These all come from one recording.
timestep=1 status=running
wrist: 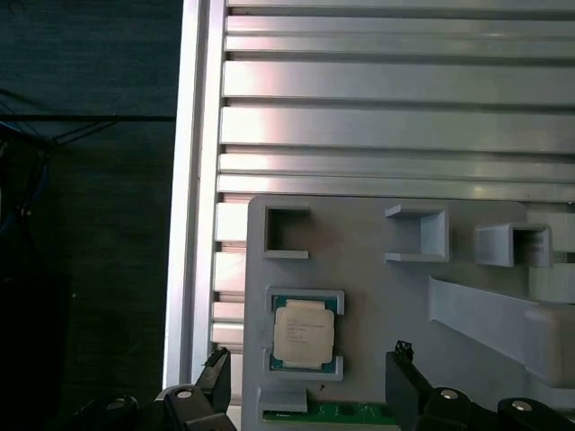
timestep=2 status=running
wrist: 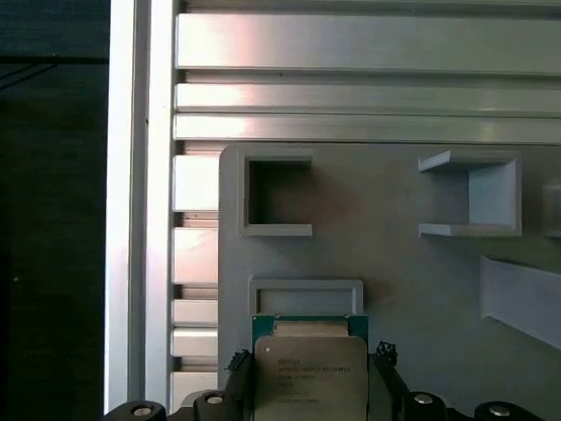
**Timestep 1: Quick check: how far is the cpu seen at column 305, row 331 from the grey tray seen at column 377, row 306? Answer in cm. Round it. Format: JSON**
{"value_cm": 6}

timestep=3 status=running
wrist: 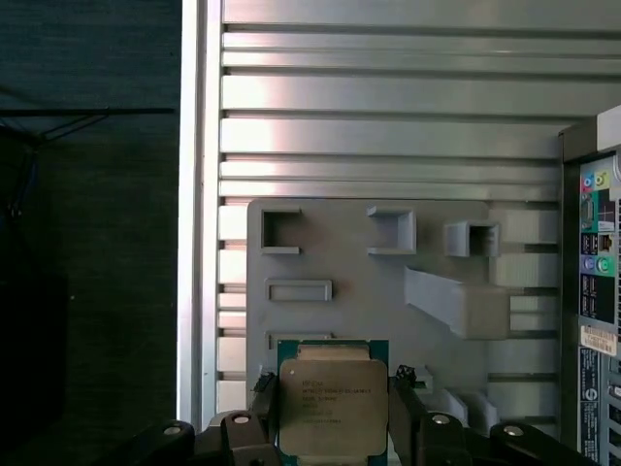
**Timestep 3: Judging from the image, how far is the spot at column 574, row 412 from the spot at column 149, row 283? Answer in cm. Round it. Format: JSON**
{"value_cm": 109}

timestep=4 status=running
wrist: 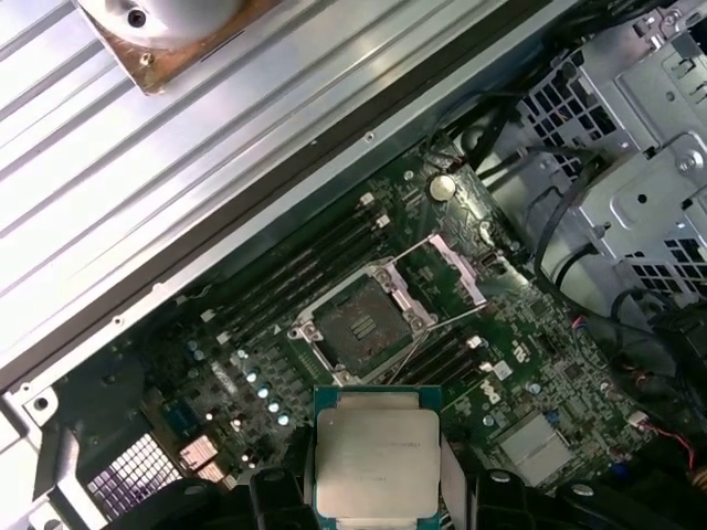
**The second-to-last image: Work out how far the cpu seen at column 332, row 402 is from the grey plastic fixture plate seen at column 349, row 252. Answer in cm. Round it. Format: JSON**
{"value_cm": 20}

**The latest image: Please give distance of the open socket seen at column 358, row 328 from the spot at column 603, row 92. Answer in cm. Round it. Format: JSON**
{"value_cm": 23}

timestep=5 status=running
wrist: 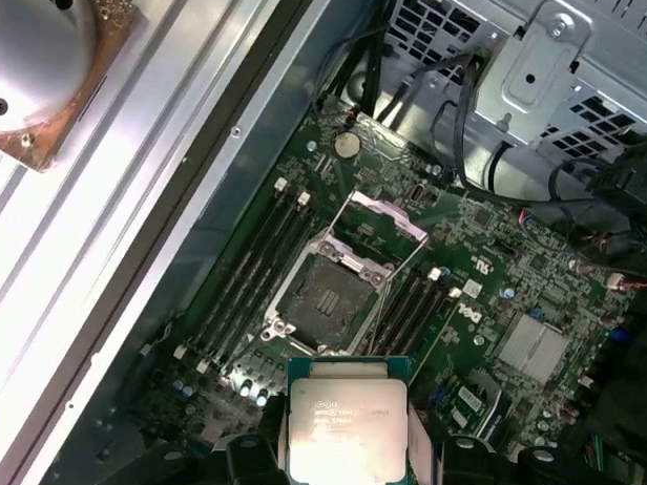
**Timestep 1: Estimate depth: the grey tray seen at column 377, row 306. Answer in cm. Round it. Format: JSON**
{"value_cm": 27}

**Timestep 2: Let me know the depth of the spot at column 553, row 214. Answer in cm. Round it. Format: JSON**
{"value_cm": 21}

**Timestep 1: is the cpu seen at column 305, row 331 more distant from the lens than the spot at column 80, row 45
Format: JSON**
{"value": false}

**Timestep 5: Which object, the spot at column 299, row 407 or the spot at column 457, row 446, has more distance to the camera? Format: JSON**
{"value": "spot at column 299, row 407"}

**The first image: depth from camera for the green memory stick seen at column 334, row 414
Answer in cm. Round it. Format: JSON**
{"value_cm": 25}

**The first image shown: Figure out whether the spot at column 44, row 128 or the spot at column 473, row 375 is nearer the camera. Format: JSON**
{"value": "spot at column 473, row 375"}

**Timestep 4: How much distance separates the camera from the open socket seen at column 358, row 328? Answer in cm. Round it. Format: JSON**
{"value_cm": 34}

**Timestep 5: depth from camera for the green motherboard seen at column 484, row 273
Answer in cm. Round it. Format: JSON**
{"value_cm": 33}

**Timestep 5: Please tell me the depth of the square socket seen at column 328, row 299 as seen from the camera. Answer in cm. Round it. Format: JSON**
{"value_cm": 33}

